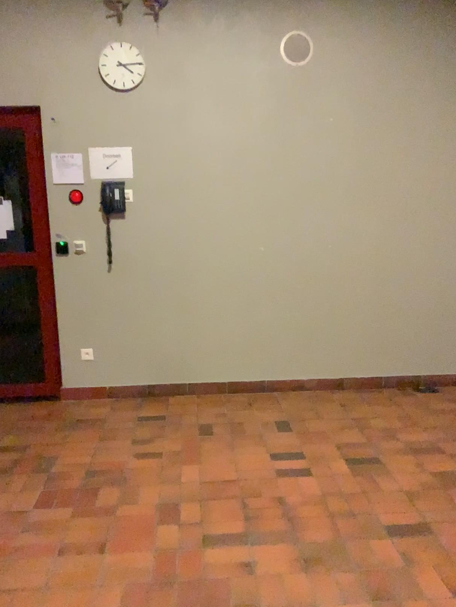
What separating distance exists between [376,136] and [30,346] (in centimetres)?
300

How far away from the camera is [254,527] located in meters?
2.70

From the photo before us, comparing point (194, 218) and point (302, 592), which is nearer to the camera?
point (302, 592)

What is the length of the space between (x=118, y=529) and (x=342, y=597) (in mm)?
1034

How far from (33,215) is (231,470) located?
91.3 inches

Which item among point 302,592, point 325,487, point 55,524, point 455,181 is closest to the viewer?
point 302,592

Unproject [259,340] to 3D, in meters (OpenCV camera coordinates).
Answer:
(0.24, 0.28, 4.54)

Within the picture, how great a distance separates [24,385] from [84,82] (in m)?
2.25

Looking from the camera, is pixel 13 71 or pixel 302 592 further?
pixel 13 71

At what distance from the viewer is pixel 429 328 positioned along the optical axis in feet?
15.1

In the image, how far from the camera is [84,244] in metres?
4.33

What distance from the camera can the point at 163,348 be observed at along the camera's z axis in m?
4.51

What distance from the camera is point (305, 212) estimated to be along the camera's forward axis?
14.4 ft

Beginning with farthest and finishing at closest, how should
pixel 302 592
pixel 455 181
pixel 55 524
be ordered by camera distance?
pixel 455 181 → pixel 55 524 → pixel 302 592

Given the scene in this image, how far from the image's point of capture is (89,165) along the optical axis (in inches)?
166

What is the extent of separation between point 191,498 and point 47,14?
3251 millimetres

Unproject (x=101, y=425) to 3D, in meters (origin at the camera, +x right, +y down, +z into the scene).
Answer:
(-0.83, 0.80, 3.95)

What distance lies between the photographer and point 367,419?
395 centimetres

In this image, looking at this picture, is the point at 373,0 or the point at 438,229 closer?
the point at 373,0

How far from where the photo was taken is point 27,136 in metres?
4.19

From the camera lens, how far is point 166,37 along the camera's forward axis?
4.12m

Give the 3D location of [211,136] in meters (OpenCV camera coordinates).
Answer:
(-0.11, -1.17, 4.26)

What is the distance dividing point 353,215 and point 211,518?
251 cm
